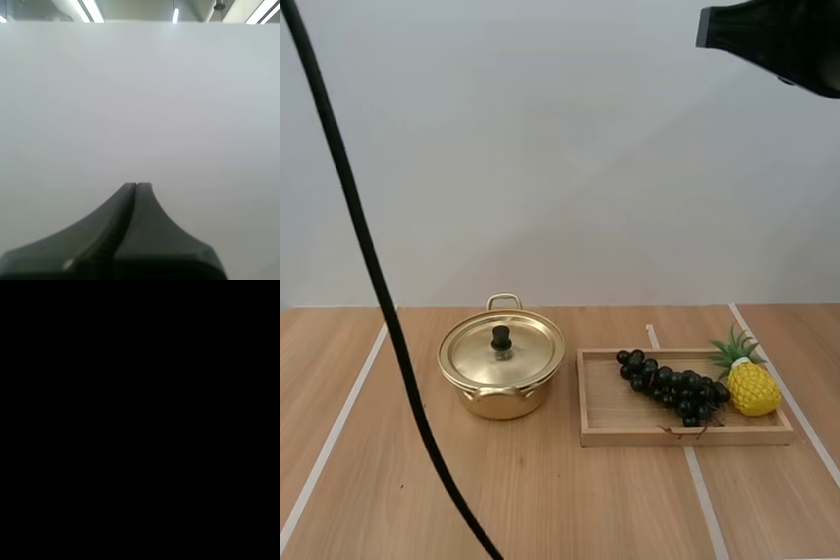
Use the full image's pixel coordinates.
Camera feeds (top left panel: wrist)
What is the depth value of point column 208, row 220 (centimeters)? 46.4 cm
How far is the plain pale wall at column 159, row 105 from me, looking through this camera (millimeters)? 447 mm
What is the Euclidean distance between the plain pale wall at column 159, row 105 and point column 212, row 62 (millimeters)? 137 mm
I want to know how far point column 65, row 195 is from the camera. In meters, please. 0.480 m
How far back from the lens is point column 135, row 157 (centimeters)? 46.1 cm
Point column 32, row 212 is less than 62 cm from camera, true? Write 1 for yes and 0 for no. 1
